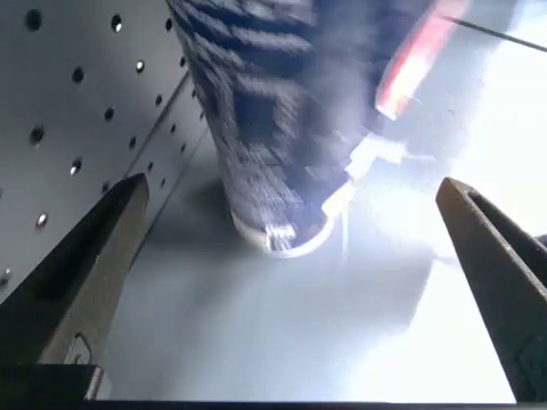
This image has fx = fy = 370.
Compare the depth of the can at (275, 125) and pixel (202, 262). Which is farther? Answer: Pixel (202, 262) is deeper.
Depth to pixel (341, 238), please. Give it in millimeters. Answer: Pixel (341, 238) sits about 219 millimeters away.
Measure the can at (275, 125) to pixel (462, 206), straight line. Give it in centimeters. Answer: About 6.2 centimeters.
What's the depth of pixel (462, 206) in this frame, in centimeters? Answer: 11.0 centimeters from the camera.
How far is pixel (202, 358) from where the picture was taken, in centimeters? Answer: The camera is 19.8 centimeters from pixel (202, 358).
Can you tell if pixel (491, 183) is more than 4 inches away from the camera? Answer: yes
